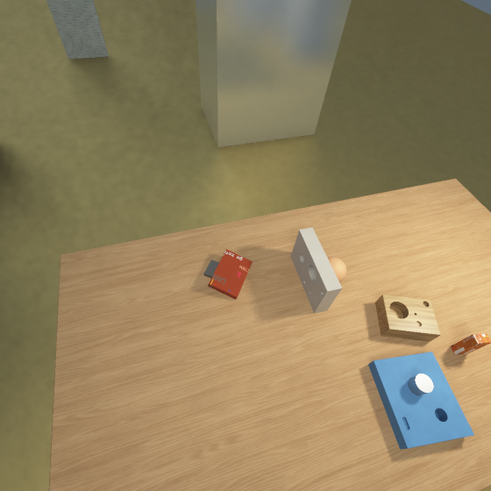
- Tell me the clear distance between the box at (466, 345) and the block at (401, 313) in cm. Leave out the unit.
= 4.3
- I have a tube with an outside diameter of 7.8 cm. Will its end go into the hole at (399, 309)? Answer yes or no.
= no
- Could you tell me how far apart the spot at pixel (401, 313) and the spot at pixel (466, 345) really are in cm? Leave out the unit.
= 12.9
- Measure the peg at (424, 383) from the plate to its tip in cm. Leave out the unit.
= 2.8
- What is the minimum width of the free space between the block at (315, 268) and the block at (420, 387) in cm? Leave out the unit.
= 13.5
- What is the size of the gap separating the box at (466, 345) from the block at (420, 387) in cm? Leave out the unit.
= 6.5
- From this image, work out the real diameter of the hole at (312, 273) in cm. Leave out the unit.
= 3.7
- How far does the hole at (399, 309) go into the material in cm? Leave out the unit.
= 2.4
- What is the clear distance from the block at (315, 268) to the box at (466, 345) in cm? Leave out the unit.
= 27.1
